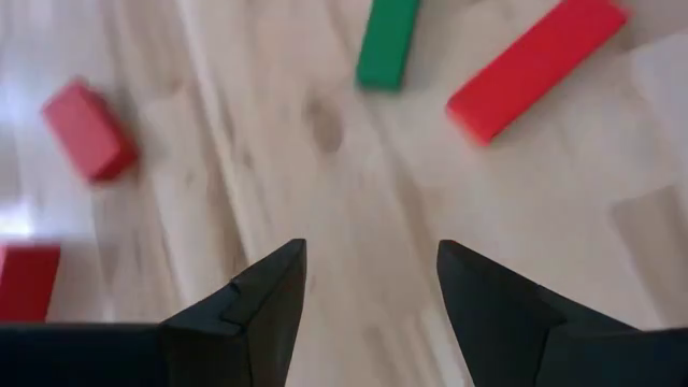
If the image is turned a quarter turn clockwise, does the green bar near 381,66 end up lower or higher than the red bar near 582,23? Answer: higher
Listing them left to right as the camera sees them, which should I name first, the red bar near 582,23 or the green bar near 381,66? Answer: the green bar
